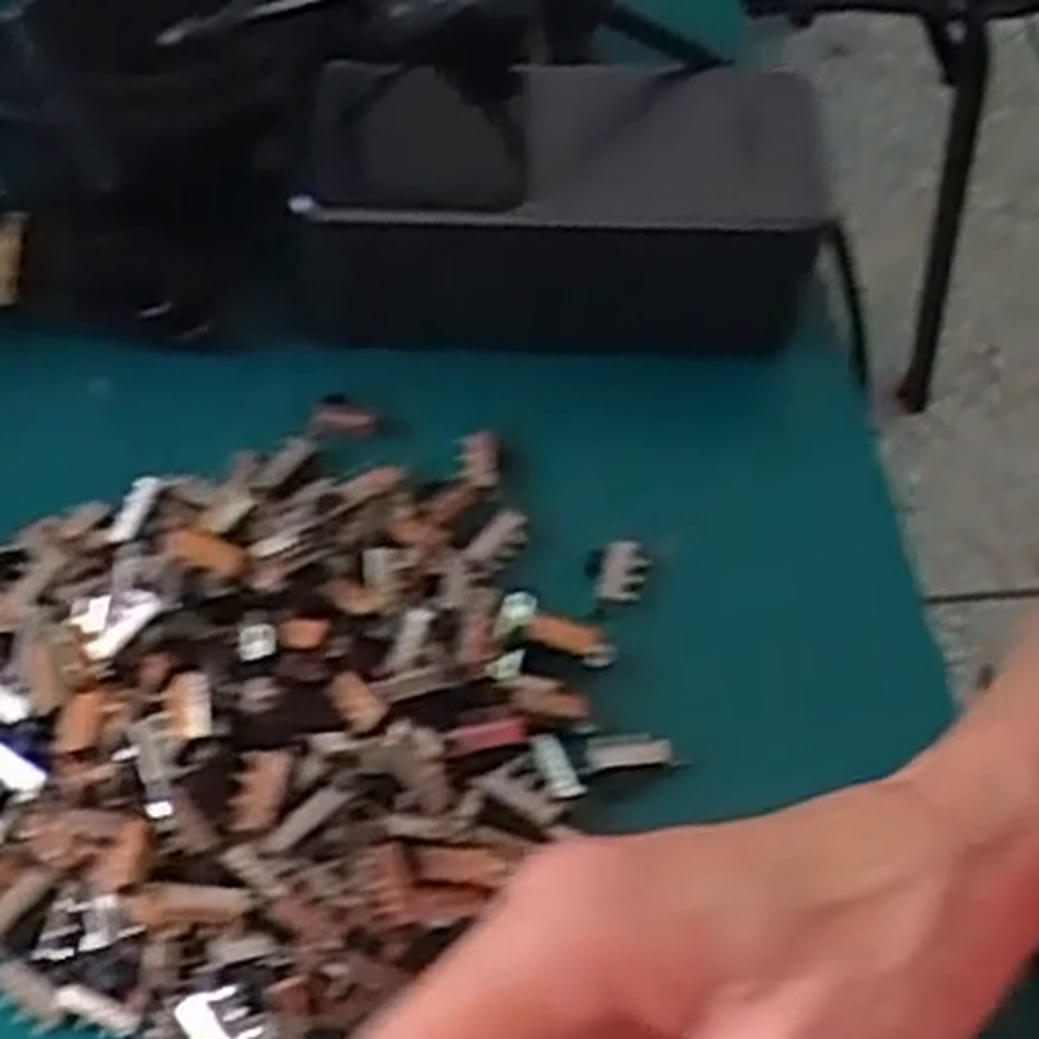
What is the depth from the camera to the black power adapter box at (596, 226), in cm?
36.8
